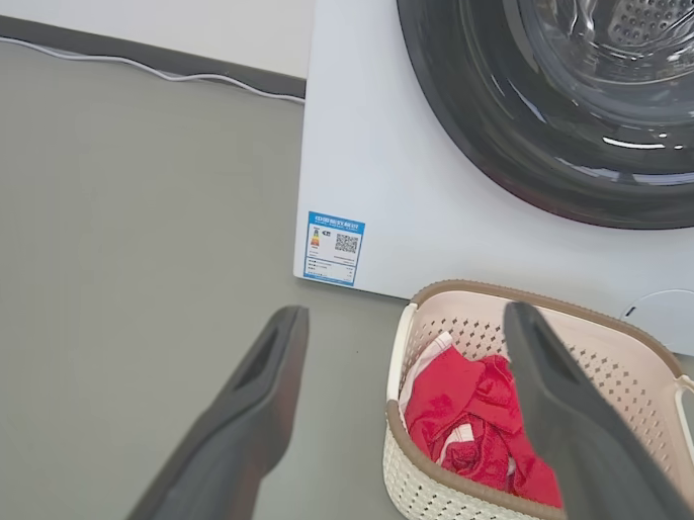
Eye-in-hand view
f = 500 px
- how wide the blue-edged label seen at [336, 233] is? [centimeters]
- 6.2 centimeters.
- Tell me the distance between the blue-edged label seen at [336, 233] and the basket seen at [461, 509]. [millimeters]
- 328 millimeters.
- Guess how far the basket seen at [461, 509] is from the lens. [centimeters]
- 39.3 centimeters.
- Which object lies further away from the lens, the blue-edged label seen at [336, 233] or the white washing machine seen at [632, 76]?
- The blue-edged label.
